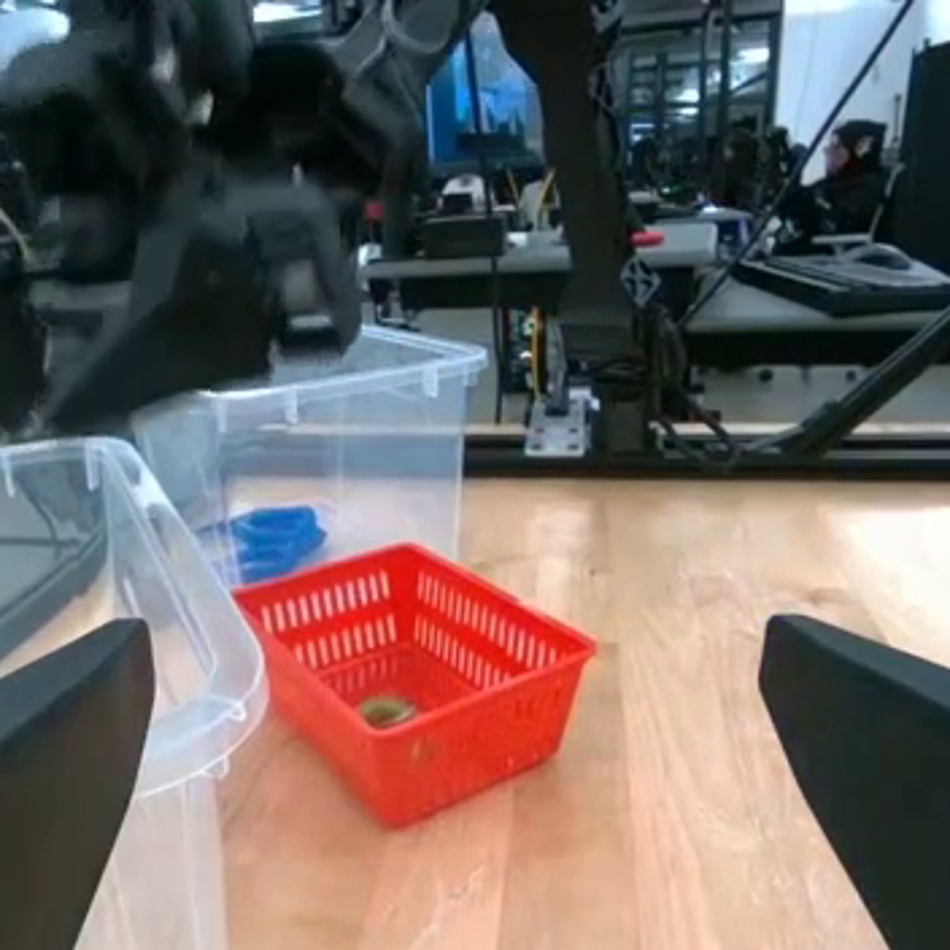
Query: How far is the red basket near x=381, y=624 in front of your fingers, counting only the gripper's forward direction? Reply in plain English.
Result: Around 314 mm to go.
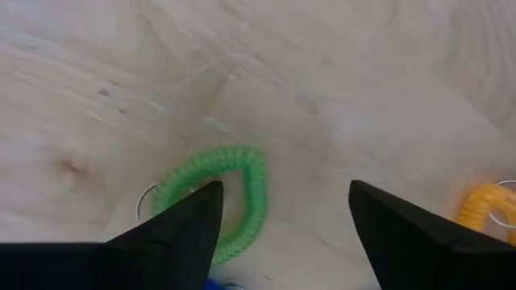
Query: How far is the orange keychain near x=489, y=196 in front of your fingers, counting only the gripper's forward direction? Reply in plain English.
Result: Around 21 mm to go.
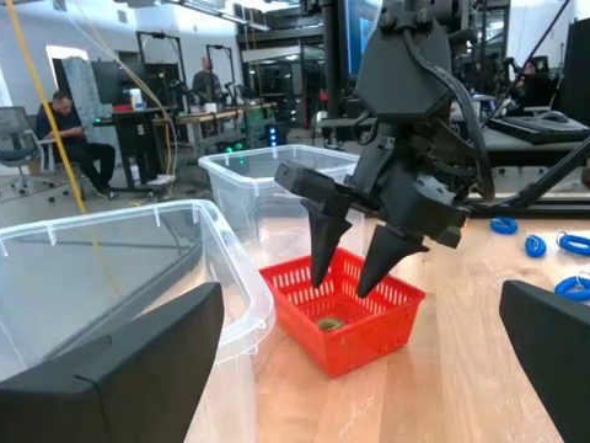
Query: How far is the red basket near x=376, y=318 in front of your fingers, counting only the gripper's forward direction? Reply in plain English.
Result: Around 189 mm to go.
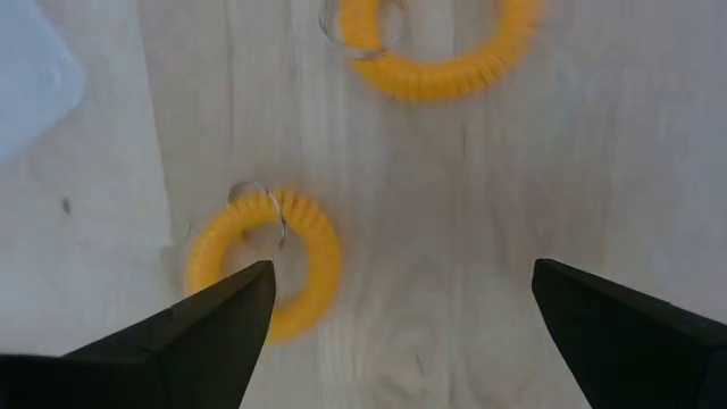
Query: How far is the yellow spring keychain near x=261, y=208 in front of your fingers, counting only the gripper's forward direction? Reply in plain English.
Result: Around 5 mm to go.
